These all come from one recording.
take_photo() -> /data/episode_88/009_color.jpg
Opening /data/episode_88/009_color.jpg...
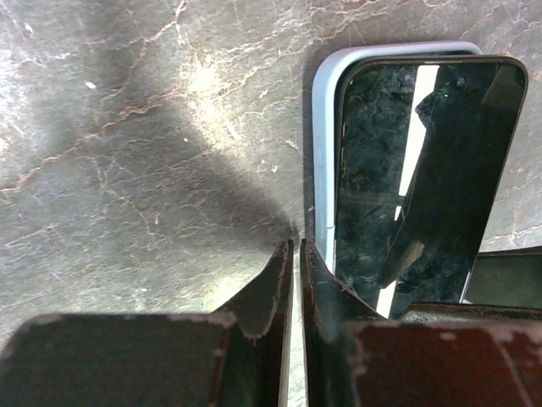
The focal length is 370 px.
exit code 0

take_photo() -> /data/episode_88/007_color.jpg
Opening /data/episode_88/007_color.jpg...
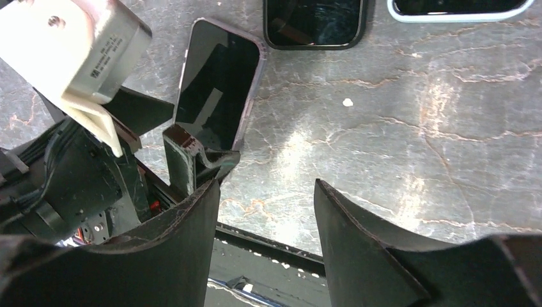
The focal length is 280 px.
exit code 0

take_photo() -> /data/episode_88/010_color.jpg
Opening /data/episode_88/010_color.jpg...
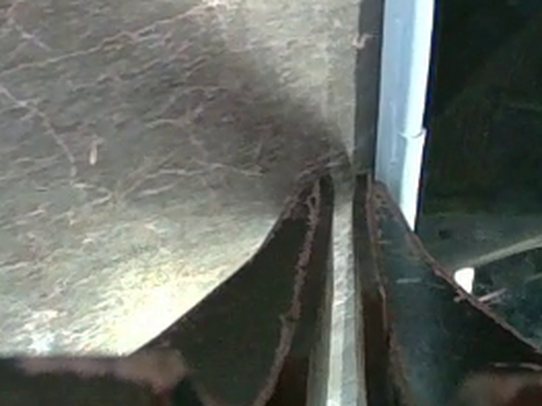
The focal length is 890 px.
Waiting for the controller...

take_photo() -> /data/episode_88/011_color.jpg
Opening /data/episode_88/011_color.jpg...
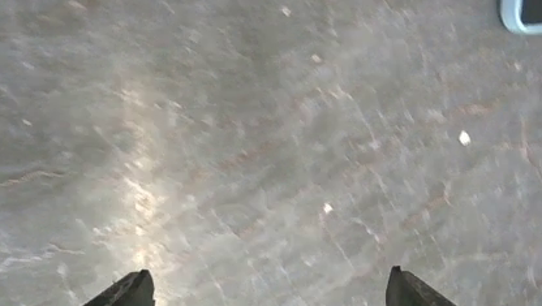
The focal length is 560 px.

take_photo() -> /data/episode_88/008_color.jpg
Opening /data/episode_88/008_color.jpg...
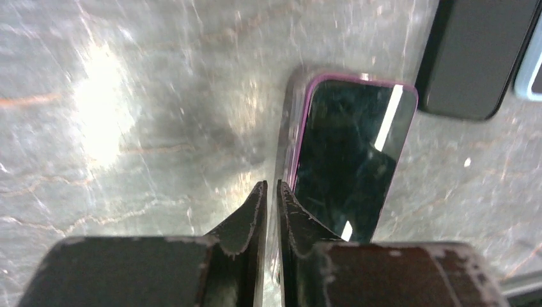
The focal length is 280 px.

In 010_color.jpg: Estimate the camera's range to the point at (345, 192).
15.5 centimetres
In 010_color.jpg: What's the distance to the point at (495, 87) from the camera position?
13.8 centimetres
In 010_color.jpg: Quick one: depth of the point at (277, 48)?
13.4 centimetres
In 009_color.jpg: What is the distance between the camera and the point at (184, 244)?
13.3 centimetres
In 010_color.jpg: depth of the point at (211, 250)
15.0 centimetres
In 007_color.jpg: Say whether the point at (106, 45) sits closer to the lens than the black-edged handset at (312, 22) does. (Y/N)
Y
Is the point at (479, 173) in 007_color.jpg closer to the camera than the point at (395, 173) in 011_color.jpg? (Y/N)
Y
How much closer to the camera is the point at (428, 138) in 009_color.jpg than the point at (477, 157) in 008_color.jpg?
9.9 centimetres
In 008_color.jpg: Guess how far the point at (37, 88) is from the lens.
11.8 centimetres
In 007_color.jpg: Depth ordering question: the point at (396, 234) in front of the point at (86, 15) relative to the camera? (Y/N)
Y
